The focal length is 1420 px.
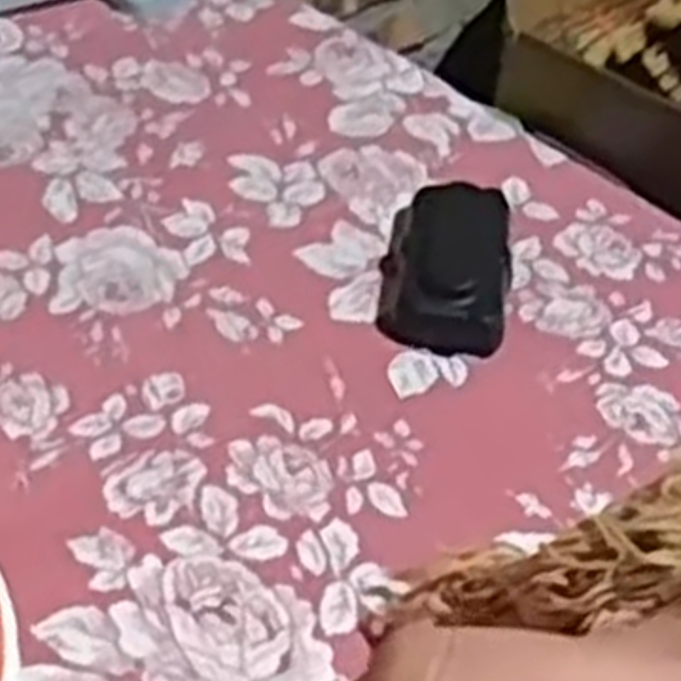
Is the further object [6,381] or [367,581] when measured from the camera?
[6,381]

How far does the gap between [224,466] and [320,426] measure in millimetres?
45

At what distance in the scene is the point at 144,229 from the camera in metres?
0.69

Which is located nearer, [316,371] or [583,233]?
[316,371]

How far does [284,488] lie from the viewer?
0.56 meters

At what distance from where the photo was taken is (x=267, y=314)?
2.101 ft

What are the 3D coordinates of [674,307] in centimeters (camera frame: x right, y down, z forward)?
(15.5, -1.5, 65.0)

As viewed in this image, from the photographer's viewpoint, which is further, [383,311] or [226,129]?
[226,129]

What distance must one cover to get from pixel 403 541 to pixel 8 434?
6.41 inches

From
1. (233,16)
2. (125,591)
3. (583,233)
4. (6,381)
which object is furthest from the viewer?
(233,16)

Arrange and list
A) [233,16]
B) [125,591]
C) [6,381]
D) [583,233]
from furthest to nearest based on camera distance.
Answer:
1. [233,16]
2. [583,233]
3. [6,381]
4. [125,591]

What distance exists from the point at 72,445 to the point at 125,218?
15.7cm

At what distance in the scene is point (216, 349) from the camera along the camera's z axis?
2.037ft

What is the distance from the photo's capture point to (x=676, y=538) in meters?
0.42

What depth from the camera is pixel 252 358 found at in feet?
2.03

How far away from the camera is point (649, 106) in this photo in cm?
125.8

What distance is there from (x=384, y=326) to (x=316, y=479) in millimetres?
97

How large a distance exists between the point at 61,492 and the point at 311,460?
9.6 cm

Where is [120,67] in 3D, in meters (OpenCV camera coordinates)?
(-0.123, -0.153, 0.800)

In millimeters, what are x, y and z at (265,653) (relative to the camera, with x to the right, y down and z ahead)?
(-25, 108, 501)

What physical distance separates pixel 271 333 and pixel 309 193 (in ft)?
0.36

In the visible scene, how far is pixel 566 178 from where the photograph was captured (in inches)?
28.92

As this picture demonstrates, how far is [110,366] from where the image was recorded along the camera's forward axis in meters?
0.61
